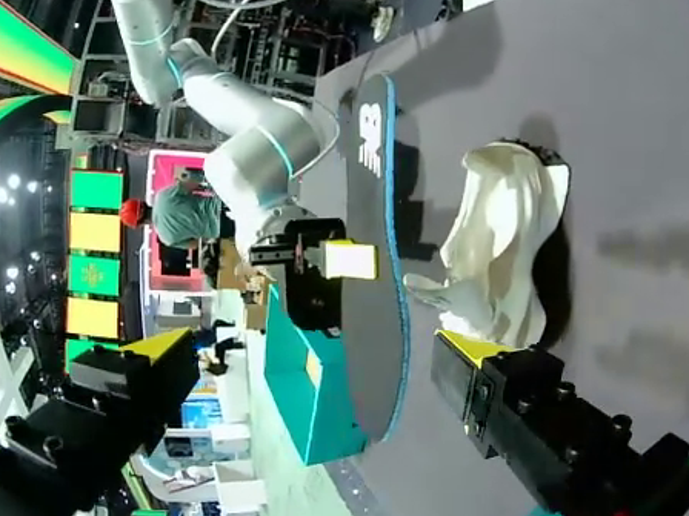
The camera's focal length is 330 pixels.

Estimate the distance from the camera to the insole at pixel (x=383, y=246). 0.20m
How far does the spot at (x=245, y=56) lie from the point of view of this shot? 1.98m
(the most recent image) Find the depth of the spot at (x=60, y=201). 4.78m
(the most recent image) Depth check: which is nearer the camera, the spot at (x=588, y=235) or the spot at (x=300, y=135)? the spot at (x=588, y=235)
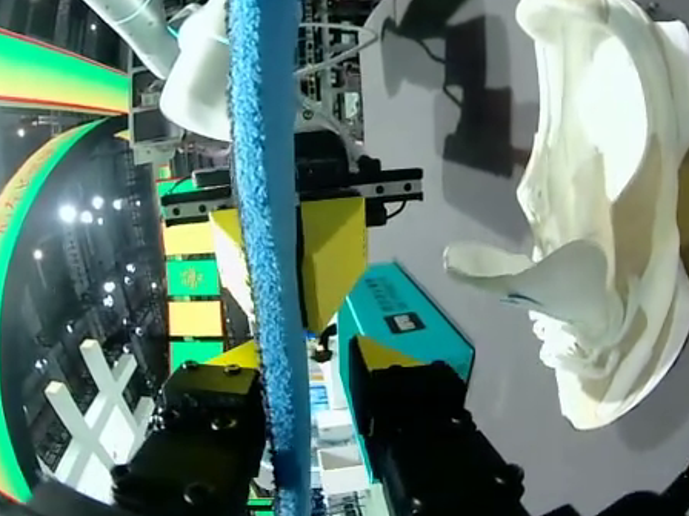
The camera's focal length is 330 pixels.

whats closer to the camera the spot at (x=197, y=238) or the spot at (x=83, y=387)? the spot at (x=83, y=387)
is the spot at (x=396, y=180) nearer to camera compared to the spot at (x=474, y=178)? yes
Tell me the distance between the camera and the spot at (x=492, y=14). 0.26m
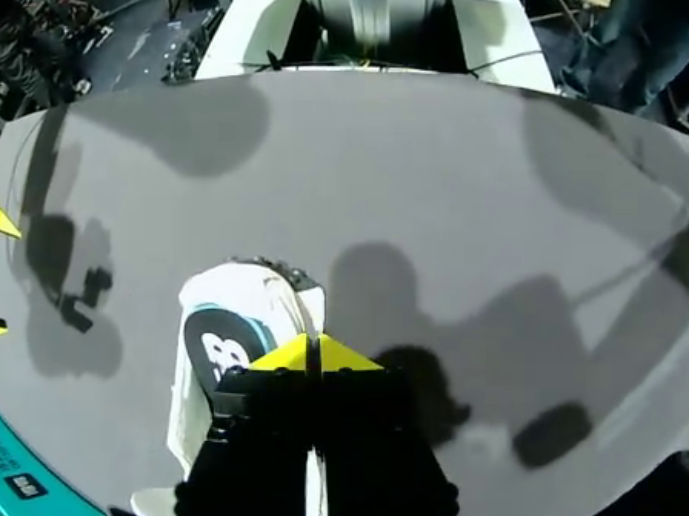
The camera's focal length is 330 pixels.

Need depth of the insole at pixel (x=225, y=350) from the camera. 0.20m
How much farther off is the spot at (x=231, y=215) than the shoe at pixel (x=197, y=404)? 0.11m
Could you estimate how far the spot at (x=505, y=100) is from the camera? 0.30m
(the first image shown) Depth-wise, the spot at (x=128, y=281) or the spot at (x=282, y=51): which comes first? the spot at (x=282, y=51)
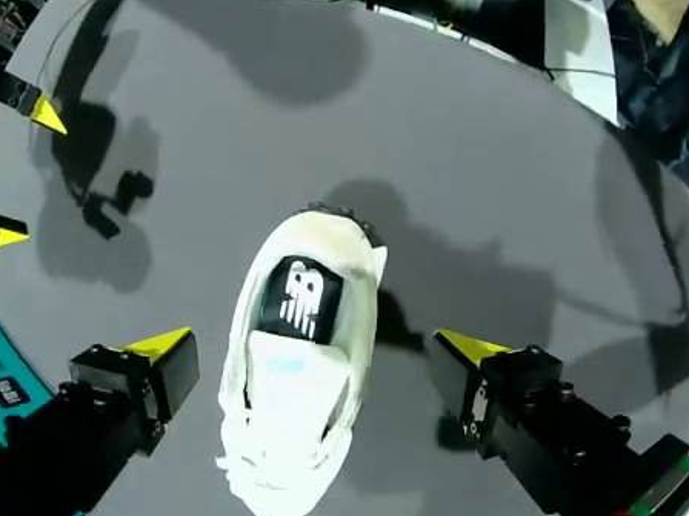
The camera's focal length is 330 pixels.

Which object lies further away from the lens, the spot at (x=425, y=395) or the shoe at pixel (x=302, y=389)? the spot at (x=425, y=395)
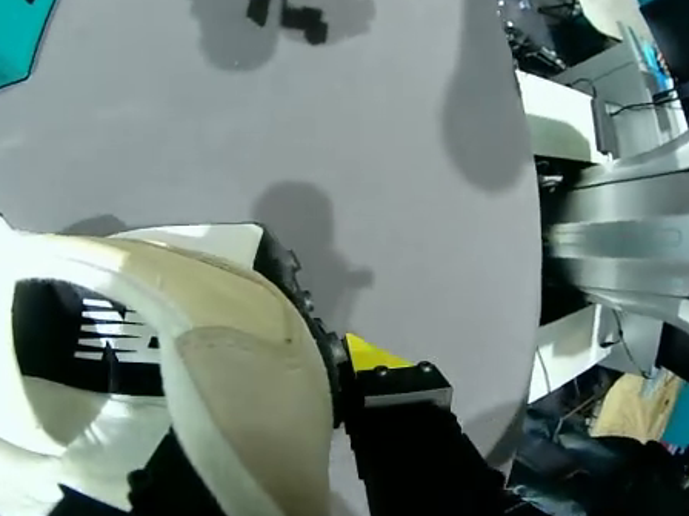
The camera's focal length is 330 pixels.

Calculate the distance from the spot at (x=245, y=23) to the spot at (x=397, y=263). 0.29m
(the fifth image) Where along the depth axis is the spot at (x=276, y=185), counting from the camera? 0.28m
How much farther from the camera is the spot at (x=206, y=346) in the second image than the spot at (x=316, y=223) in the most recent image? 6.56m
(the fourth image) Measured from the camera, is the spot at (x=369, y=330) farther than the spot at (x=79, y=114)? no
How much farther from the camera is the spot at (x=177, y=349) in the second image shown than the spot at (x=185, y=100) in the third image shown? 6.38m
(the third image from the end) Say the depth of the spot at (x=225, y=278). 0.18m
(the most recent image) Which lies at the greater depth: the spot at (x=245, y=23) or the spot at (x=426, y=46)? the spot at (x=426, y=46)
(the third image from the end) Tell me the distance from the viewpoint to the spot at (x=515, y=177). 0.28m
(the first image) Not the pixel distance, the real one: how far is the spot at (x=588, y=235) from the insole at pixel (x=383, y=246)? 0.24m
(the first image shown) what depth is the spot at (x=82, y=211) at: 5.15m
